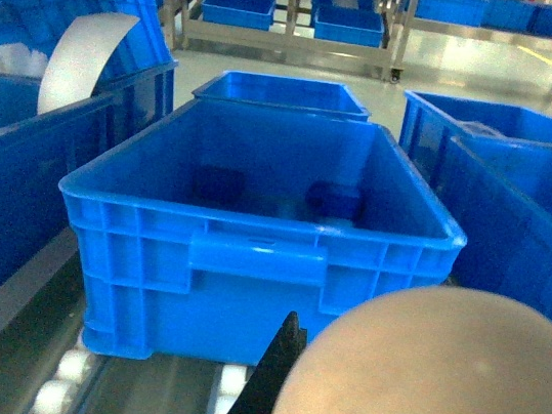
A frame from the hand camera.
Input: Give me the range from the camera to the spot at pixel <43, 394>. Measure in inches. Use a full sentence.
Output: From where the picture was taken, the spot at pixel <43, 394> is about 13.9 inches away.
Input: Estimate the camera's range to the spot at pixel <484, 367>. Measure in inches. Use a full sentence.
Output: From the lens, the spot at pixel <484, 367> is about 2.5 inches away.
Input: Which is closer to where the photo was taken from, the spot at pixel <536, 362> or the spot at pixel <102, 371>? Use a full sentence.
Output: Comparing the spot at pixel <536, 362> with the spot at pixel <102, 371>, the nearer to the camera is the spot at pixel <536, 362>.
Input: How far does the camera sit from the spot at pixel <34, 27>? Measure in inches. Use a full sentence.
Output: The depth of the spot at pixel <34, 27> is 27.4 inches.
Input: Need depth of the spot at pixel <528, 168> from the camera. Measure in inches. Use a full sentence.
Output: The estimated depth of the spot at pixel <528, 168> from the camera is 26.0 inches.
